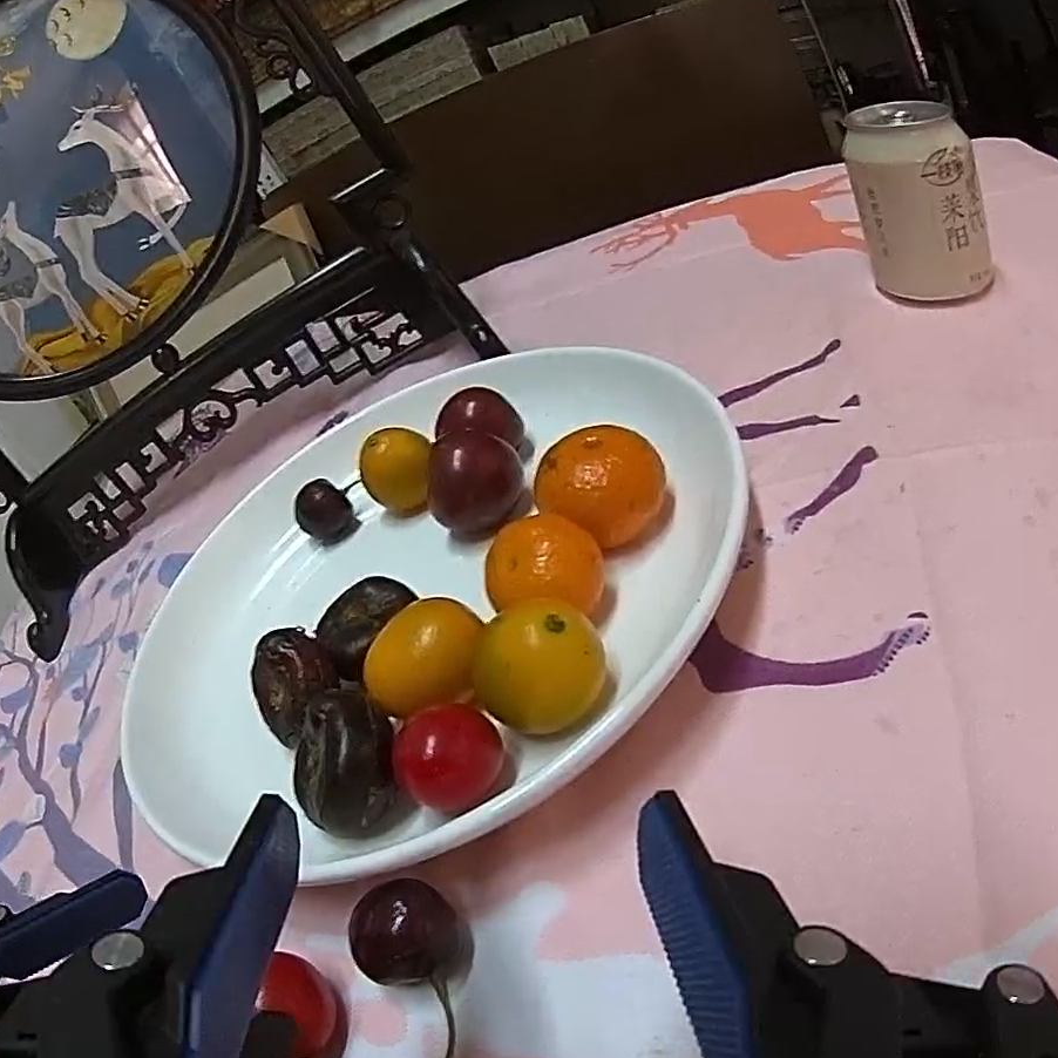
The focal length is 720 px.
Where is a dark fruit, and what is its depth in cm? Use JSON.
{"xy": [473, 465], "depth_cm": 26.6}
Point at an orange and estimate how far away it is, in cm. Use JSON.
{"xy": [603, 475], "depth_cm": 22.3}
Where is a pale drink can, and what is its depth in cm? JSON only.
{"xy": [909, 153], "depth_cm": 21.3}
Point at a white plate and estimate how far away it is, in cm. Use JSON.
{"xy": [199, 751], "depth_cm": 26.6}
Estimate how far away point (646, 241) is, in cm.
44.6
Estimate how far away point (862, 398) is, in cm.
23.9
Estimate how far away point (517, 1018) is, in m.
0.157
